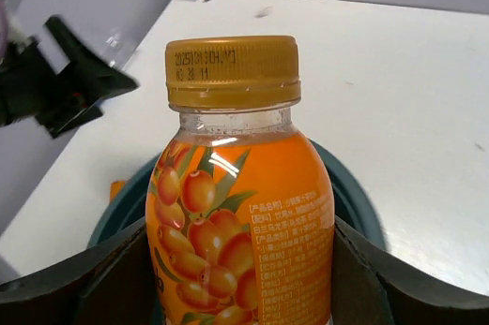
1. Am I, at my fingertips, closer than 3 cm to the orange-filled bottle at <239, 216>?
nope
